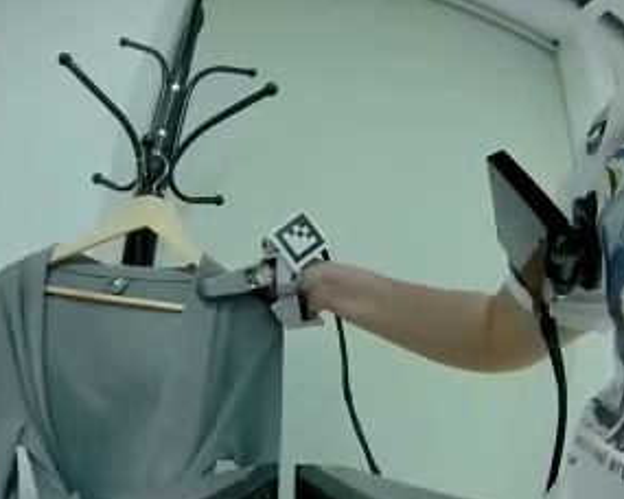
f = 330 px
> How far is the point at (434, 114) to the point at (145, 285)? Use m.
1.034 m
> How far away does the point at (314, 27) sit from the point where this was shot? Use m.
1.059 m
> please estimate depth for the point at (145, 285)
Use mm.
423 mm
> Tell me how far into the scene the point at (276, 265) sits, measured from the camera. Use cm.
44.4 cm
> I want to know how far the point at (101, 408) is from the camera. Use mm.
368 mm
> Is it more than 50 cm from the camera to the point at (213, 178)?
yes
